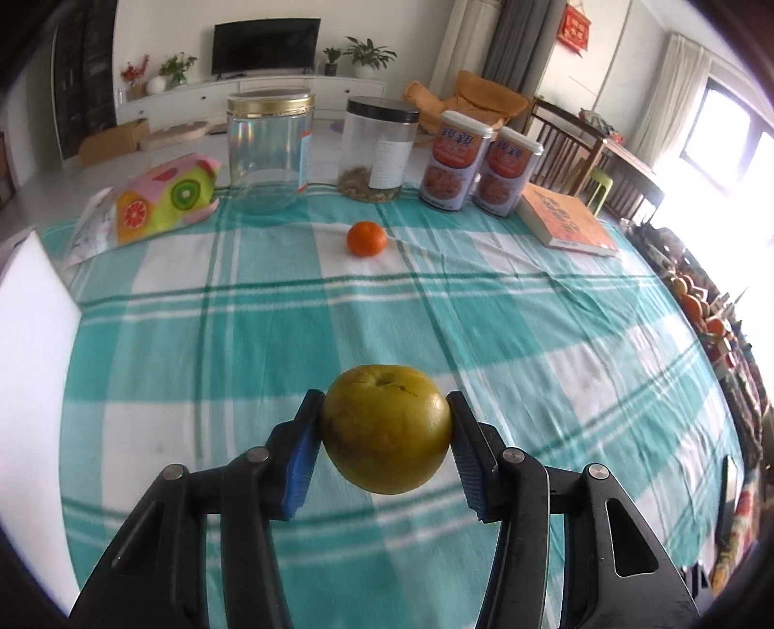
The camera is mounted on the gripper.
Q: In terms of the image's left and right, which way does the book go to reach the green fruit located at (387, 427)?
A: Left
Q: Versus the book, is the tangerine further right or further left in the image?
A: Left
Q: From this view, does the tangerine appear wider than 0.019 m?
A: Yes
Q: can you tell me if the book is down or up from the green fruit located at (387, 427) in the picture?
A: Up
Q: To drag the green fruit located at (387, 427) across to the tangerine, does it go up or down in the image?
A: Up
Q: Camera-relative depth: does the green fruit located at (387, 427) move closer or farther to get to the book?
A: Farther
